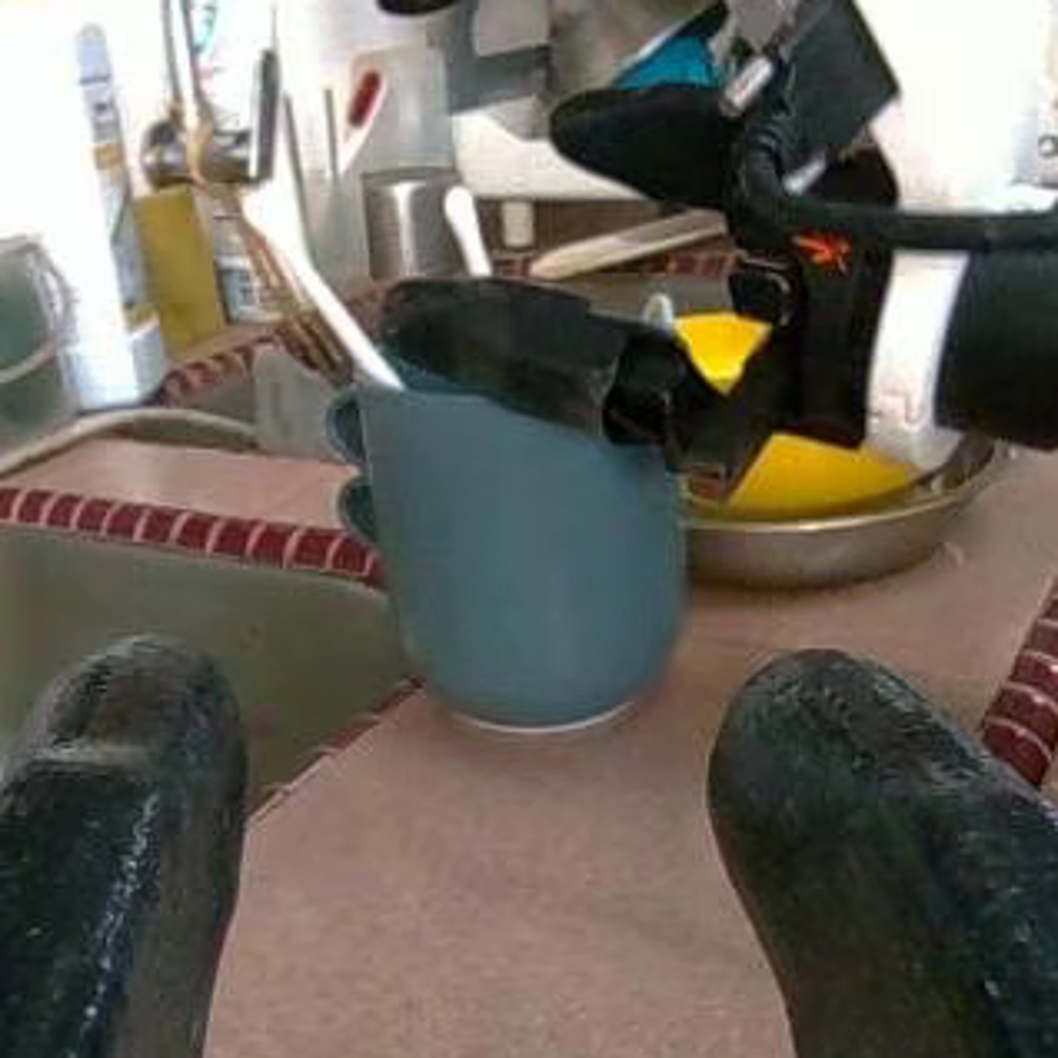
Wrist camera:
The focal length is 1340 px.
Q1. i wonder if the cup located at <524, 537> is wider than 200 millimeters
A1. No.

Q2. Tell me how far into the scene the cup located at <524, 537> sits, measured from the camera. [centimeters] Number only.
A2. 32.5

